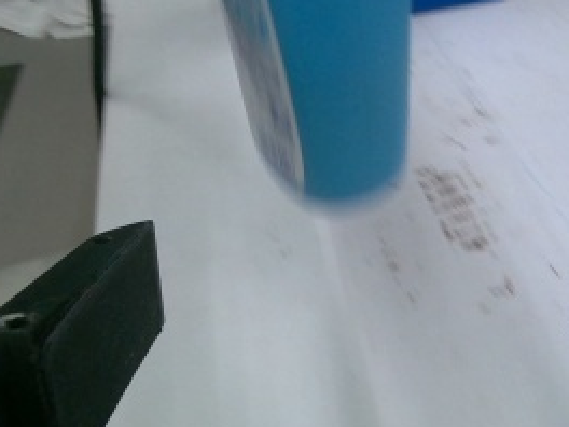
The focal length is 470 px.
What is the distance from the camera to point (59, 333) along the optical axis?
0.214 ft

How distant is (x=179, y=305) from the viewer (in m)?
0.284

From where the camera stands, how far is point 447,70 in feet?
1.271

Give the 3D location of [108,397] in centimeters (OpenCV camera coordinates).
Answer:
(-2.9, 3.0, 7.9)

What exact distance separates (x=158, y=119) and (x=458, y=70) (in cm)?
25.3

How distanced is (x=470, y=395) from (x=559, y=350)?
0.055 meters

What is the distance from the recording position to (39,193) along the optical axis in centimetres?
130.8

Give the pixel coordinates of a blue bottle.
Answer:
(341, 67)

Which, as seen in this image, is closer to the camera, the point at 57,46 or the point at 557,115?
the point at 557,115

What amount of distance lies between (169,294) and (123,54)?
0.895 feet

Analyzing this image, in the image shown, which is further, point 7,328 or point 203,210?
point 203,210

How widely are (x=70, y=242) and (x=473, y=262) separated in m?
1.119

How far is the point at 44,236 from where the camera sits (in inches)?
47.93

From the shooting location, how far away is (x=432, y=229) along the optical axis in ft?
0.962

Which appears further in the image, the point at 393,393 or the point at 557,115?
the point at 557,115

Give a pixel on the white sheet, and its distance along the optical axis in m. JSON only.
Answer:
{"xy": [298, 369], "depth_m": 0.251}

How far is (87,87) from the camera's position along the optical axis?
157.6 cm

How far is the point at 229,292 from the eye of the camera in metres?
0.285

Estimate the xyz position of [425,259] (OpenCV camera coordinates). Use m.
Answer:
(0.086, 0.028, 0.280)
